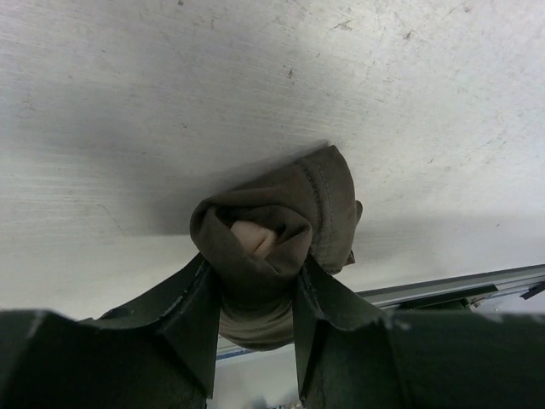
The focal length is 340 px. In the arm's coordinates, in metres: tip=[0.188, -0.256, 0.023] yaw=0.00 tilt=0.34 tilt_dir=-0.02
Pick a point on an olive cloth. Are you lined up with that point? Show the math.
Olive cloth: pixel (256, 230)
Going straight down, the gripper lands at: (259, 246)
Gap right in the picture ≈ -0.003 m
Gap up in the picture ≈ 0.029 m
Picture right, in the arm's axes = (cos(yaw), sin(yaw)) = (cos(0.00), sin(0.00)) = (1.000, 0.000)
Picture up, in the arm's axes = (-sin(yaw), cos(yaw)) = (0.000, 1.000)
Move = gap right · picture right + gap up · picture up = -0.003 · (1.000, 0.000) + 0.029 · (0.000, 1.000) = (-0.003, 0.029) m
Goal = tip + move = (0.188, -0.256) + (-0.003, 0.029) = (0.185, -0.227) m
Distance to move = √((-0.003)² + 0.029²) = 0.029 m
Lined up (within 0.02 m)? 0.029 ≥ 0.02, so no
